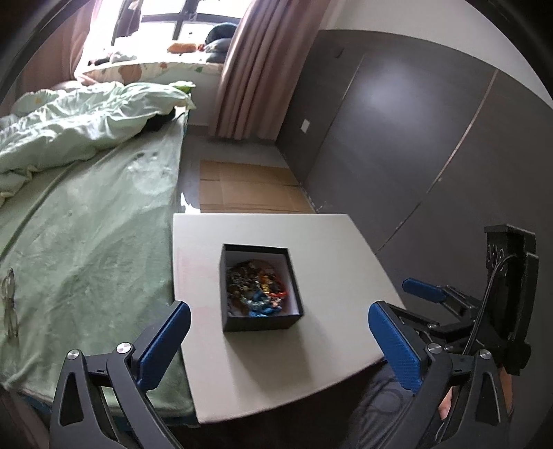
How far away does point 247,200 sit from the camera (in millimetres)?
1158

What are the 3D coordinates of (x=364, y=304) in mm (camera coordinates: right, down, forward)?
(166, 123, 371)

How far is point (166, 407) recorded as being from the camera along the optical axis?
0.17 m

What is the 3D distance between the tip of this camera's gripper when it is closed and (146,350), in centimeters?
8.4

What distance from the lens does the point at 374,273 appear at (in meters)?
0.43

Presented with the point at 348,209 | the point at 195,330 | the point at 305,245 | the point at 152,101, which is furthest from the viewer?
the point at 348,209

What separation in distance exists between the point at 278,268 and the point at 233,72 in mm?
1486

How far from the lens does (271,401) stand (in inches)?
8.47

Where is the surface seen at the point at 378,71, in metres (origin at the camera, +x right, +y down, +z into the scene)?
(0.487, -0.813, 0.696)

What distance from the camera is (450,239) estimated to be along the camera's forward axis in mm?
540

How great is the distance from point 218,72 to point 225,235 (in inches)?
59.34

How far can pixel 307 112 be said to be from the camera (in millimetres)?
1291

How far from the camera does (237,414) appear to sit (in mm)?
191

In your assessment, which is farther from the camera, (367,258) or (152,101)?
(152,101)

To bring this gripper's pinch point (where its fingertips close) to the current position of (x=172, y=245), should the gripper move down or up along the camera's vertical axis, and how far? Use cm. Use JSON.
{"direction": "up", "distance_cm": 2.6}

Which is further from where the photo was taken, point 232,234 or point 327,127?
point 327,127

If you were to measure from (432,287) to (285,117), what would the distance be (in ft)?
5.77

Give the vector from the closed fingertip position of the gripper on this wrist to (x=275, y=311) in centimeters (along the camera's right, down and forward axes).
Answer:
(-0.3, 5.8, 13.6)

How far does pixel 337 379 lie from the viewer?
0.26 meters

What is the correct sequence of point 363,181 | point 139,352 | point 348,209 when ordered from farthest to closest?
point 348,209, point 363,181, point 139,352

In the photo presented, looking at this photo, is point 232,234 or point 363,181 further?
point 363,181

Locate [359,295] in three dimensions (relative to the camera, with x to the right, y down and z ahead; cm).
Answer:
(15.8, 10.8, 38.2)

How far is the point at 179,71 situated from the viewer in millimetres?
1057

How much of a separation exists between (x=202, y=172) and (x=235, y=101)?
0.62 metres

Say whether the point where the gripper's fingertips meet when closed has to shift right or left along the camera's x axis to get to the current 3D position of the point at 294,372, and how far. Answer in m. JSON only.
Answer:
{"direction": "right", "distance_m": 0.023}

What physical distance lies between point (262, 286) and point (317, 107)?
1322mm

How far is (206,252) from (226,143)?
4.910ft
